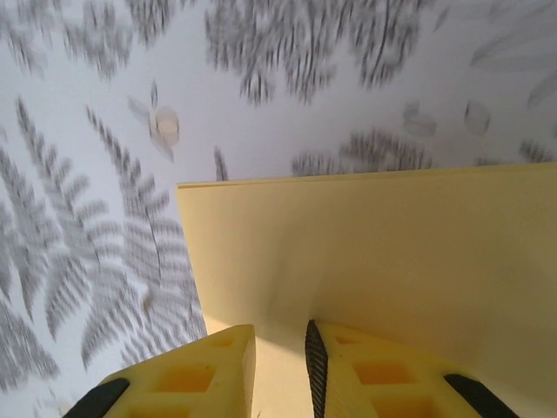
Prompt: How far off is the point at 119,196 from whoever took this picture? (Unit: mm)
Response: 103 millimetres

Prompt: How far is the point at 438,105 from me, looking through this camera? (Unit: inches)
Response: 2.6 inches

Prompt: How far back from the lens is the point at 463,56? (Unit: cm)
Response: 6.3 centimetres

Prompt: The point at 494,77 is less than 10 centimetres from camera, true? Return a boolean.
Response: True

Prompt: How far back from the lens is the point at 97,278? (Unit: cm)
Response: 11.7 centimetres

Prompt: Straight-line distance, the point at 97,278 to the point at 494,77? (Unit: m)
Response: 0.127 metres

